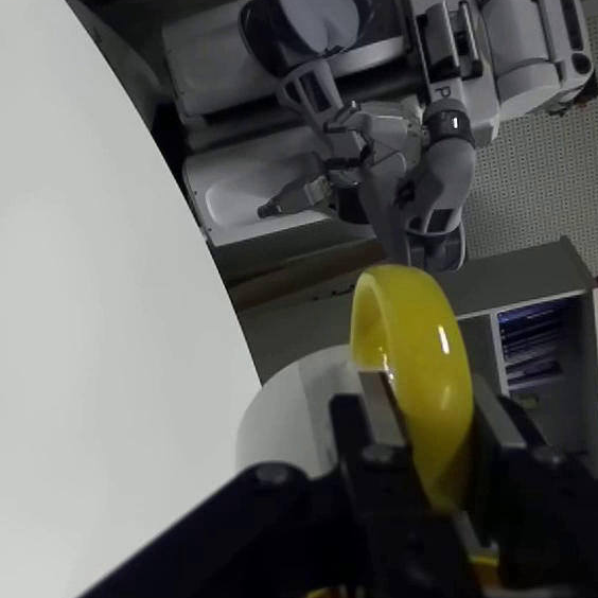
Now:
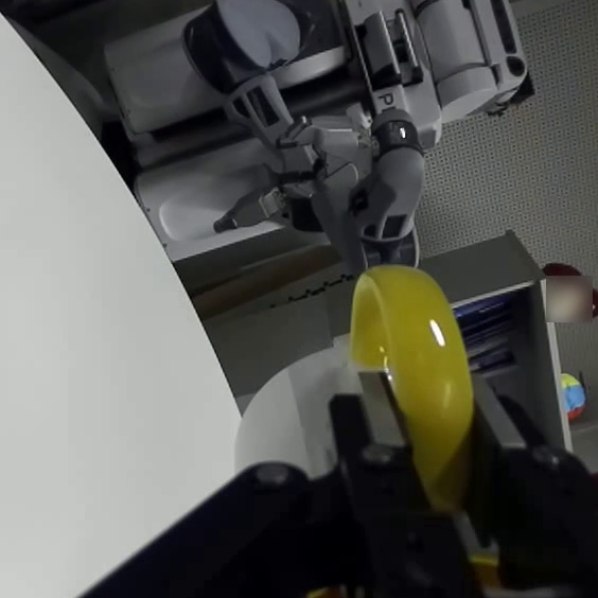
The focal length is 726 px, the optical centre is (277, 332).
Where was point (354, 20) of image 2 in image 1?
[416, 10]
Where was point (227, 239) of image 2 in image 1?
[272, 226]
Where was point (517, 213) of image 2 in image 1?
[575, 219]
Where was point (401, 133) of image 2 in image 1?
[453, 123]
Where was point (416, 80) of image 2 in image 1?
[475, 73]
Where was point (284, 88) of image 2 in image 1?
[339, 76]
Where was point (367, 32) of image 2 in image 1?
[428, 22]
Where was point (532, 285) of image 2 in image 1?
[583, 294]
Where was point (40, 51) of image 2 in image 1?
[99, 28]
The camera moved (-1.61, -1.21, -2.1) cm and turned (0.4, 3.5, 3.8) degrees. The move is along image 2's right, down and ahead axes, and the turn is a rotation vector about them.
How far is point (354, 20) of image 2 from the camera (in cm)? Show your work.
Match in image 1: (416, 10)
Lens distortion: small
Without the rotation = (416, 10) rotated by (-0.4, -3.5, -3.8) degrees = (349, 12)
Disparity in y = 12 - 20 = -8 px, too small to triangulate
Depth: about 177.4 cm
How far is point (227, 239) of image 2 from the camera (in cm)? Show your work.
Match in image 1: (272, 226)
Lens distortion: small
Without the rotation = (272, 226) rotated by (-0.4, -3.5, -3.8) degrees = (221, 233)
Disparity in x = 221 - 227 = -6 px, too small to triangulate
Depth: about 187.9 cm
